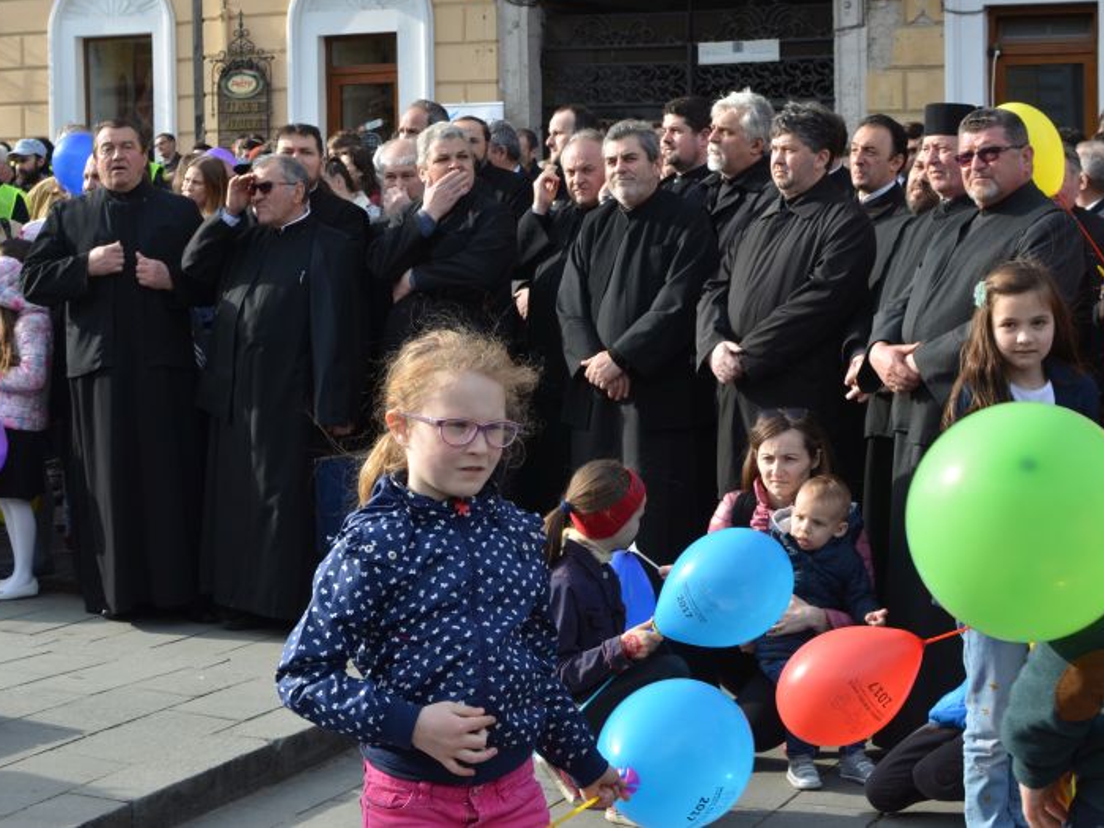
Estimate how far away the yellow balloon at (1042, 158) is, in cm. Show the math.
Edges: (1011, 102), (1057, 195)
Real size ≈ 38.1 cm
Size in the image = sqrt((1057 - 1011)^2 + (195 - 102)^2) = 104 px
Focal length ≈ 1840 px
Distance = focal length * real size / size in the image = 1840 * 38.1 / 104 = 674.1 cm
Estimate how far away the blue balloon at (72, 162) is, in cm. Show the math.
Edges: (80, 129), (66, 192)
Real size ≈ 35.2 cm
Size in the image = sqrt((80 - 66)^2 + (192 - 129)^2) = 65 px
Distance = focal length * real size / size in the image = 1840 * 35.2 / 65 = 996.4 cm
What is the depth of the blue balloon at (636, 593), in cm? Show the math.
Edges: (626, 549), (645, 622)
Real size ≈ 22.8 cm
Size in the image = sqrt((645 - 626)^2 + (622 - 549)^2) = 75 px
Distance = focal length * real size / size in the image = 1840 * 22.8 / 75 = 559.4 cm
